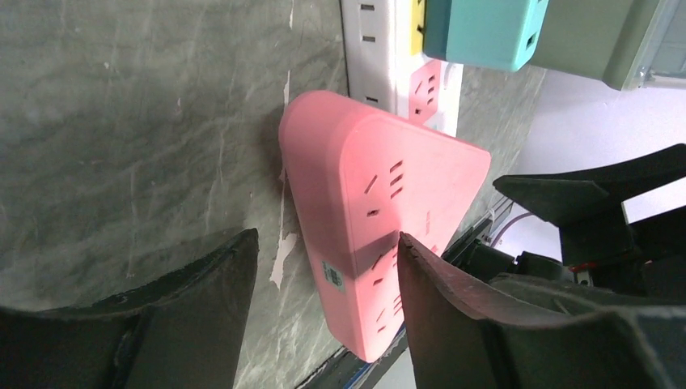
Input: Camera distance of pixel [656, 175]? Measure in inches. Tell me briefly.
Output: 9.2 inches from the camera.
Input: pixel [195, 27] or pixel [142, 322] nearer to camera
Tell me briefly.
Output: The closer one is pixel [142, 322].
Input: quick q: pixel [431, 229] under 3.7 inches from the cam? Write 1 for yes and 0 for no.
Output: 0
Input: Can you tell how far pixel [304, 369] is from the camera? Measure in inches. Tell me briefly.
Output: Roughly 10.0 inches.
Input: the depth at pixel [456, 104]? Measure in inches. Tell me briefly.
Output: I'd say 8.9 inches.
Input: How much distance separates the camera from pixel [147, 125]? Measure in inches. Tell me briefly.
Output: Somewhere near 4.3 inches.
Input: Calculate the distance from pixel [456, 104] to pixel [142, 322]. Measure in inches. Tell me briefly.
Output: About 8.4 inches, straight-line.
